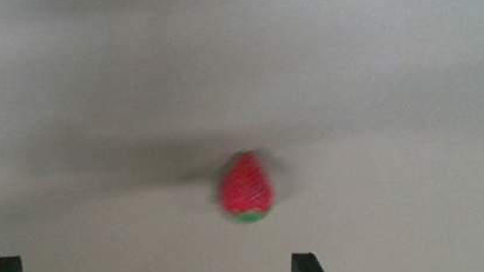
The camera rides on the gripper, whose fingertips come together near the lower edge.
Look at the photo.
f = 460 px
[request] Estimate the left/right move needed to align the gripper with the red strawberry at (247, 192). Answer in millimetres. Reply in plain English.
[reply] Centering the tool tip on the red strawberry at (247, 192) calls for a sideways translation of 43 mm to the right.
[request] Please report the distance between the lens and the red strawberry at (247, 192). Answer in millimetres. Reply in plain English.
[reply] In this image, the depth of the red strawberry at (247, 192) is roughly 245 mm.
